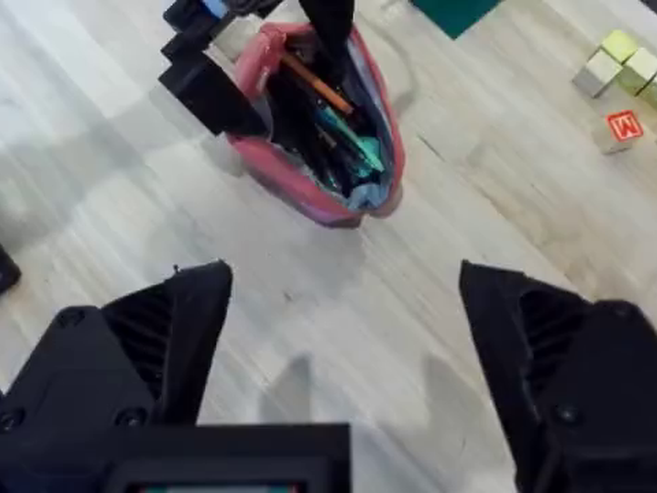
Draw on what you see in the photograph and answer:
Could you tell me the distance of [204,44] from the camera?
37.1 centimetres

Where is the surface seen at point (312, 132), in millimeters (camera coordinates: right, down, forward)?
(-15, -110, 479)

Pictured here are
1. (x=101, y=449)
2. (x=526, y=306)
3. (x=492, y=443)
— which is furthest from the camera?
(x=492, y=443)

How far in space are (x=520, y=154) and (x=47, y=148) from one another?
0.481 metres

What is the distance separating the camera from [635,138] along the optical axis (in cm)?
49.2

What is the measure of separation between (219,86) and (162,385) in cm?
31.9

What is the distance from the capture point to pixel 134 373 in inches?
4.76

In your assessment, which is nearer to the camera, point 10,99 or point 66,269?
point 66,269

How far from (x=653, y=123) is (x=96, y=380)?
1.940 feet

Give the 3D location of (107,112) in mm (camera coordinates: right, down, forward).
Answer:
(-227, -138, 519)

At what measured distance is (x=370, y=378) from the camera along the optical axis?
454mm

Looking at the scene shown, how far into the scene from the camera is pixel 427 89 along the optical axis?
0.530 metres

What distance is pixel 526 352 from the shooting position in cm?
12.8

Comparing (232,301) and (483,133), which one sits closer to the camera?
(232,301)

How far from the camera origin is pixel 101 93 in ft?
1.722

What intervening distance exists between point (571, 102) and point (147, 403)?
0.547 meters

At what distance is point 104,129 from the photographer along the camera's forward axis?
1.689ft

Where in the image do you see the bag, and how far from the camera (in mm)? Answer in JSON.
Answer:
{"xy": [370, 185], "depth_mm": 461}
